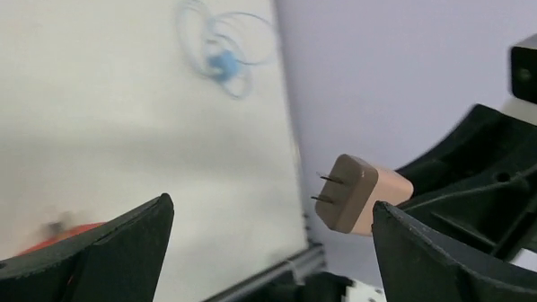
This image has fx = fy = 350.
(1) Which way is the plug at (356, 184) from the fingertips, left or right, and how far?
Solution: Right 4.3 cm
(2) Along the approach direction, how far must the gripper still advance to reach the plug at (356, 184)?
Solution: About 3.0 cm
